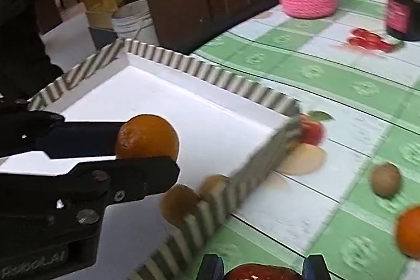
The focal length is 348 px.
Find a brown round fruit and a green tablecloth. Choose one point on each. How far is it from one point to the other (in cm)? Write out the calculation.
Brown round fruit: at (385, 180), depth ≈ 21.3 cm
Green tablecloth: at (364, 103), depth ≈ 29.1 cm
Offset in the image plane ≈ 6.7 cm
Depth offset = 29.1 - 21.3 = 7.8 cm
Total distance = sqrt(offset in the image plane^2 + depth offset^2) = sqrt(6.7^2 + 7.8^2) = 10.3 cm
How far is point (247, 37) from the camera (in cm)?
39.7
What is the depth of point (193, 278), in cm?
19.4
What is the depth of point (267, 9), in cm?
45.7
